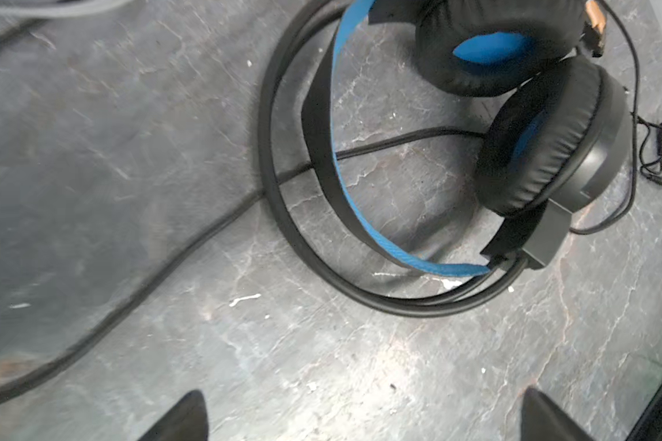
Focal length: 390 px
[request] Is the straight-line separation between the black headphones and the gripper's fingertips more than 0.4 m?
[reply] No.
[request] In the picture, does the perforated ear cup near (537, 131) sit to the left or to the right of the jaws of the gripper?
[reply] right
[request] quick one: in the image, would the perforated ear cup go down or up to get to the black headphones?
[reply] up
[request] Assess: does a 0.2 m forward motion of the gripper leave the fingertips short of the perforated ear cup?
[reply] No.
